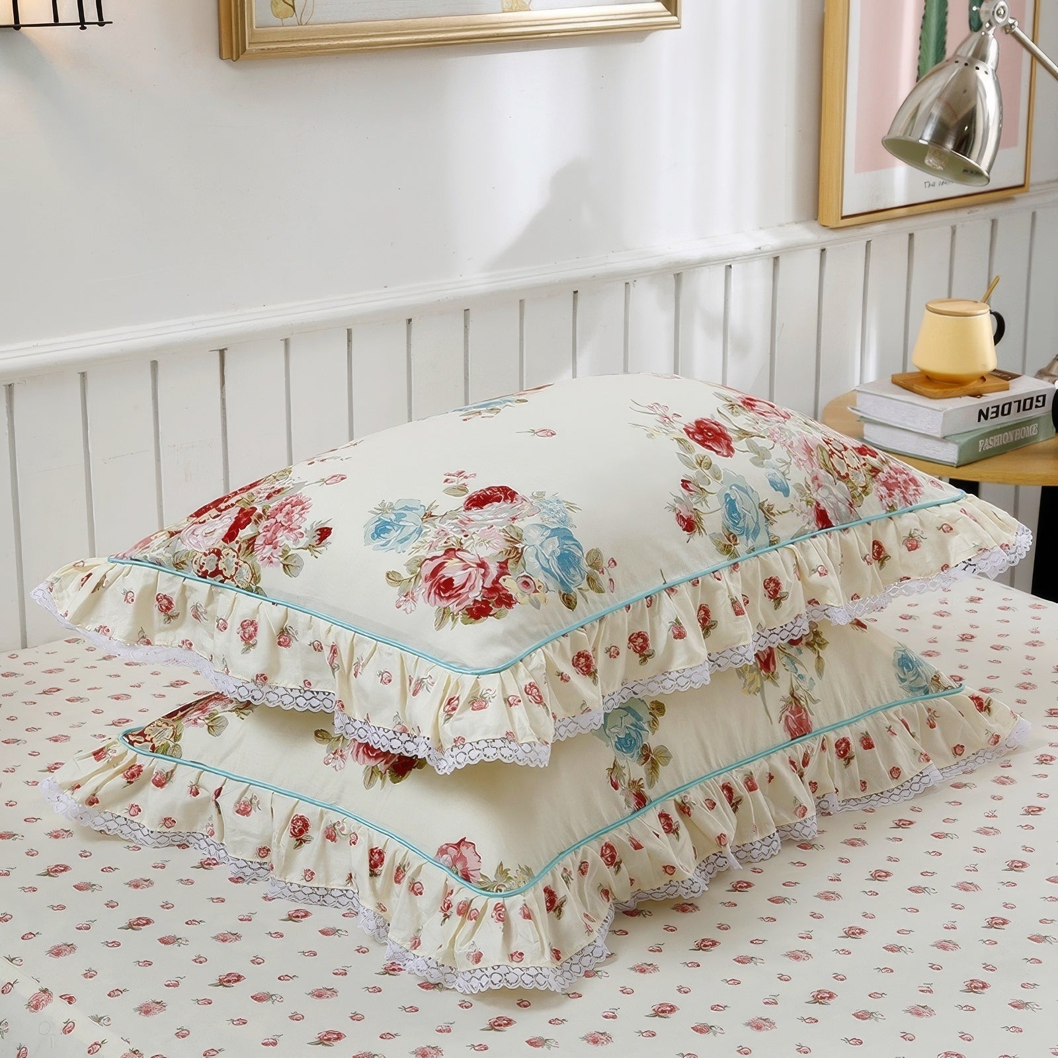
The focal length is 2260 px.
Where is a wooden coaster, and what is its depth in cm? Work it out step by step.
Pixel: (949, 387)
Endpoints: (893, 383), (1010, 387)
Apparent span = √((1010 − 893)² + (387 − 383)²) = 117 px
Physical span ≈ 13.4 cm
Distance from the camera = focal length × physical span / apparent span = 2260 × 13.4 / 117 = 258.8 cm
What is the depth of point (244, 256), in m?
2.19
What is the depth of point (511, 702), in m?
1.53
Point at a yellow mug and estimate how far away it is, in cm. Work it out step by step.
Pixel: (957, 340)
Endpoints: (920, 370), (994, 310)
Apparent span = √((994 − 920)² + (370 − 310)²) = 95 px
Physical span ≈ 10.9 cm
Distance from the camera = focal length × physical span / apparent span = 2260 × 10.9 / 95 = 259.3 cm
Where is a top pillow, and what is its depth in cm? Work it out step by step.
Pixel: (531, 560)
Endpoints: (35, 597), (1005, 516)
Apparent span = √((1005 − 35)² + (597 − 516)²) = 973 px
Physical span ≈ 72.7 cm
Distance from the camera = focal length × physical span / apparent span = 2260 × 72.7 / 973 = 168.9 cm
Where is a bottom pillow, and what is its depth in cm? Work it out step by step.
Pixel: (555, 822)
Endpoints: (58, 807), (1021, 733)
Apparent span = √((1021 − 58)² + (807 − 733)²) = 966 px
Physical span ≈ 71.9 cm
Distance from the camera = focal length × physical span / apparent span = 2260 × 71.9 / 966 = 168.2 cm
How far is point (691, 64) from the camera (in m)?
2.51
